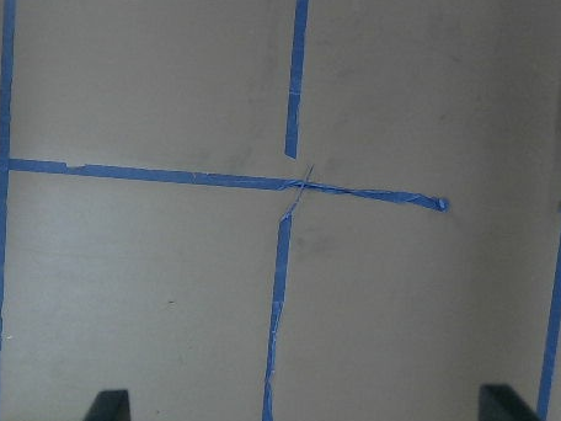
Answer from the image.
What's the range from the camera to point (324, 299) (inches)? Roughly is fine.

roughly 20in

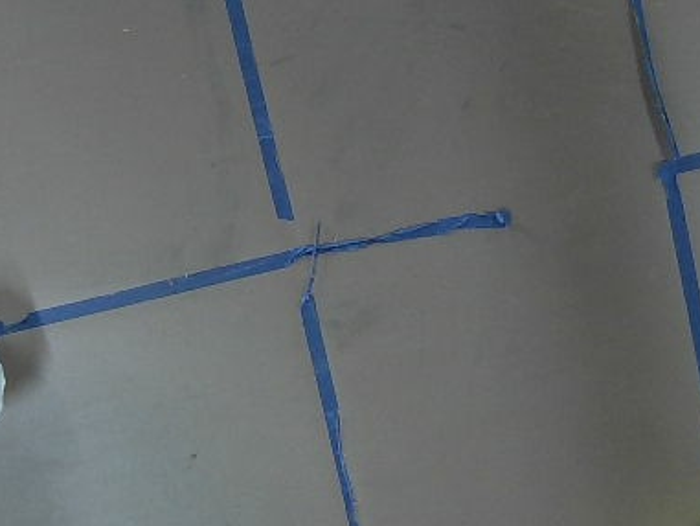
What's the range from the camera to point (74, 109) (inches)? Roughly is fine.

roughly 20in

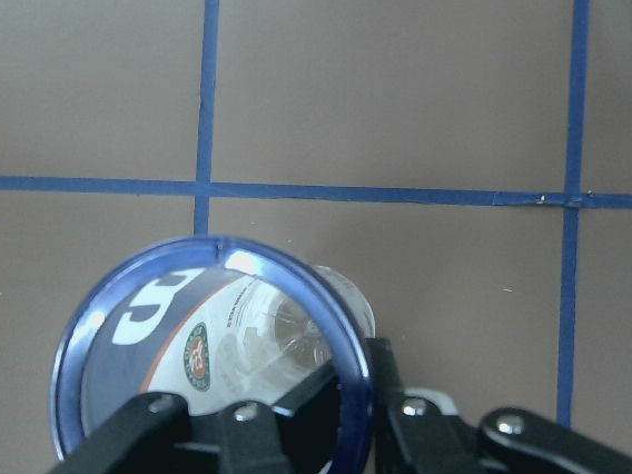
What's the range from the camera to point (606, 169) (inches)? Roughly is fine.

roughly 13in

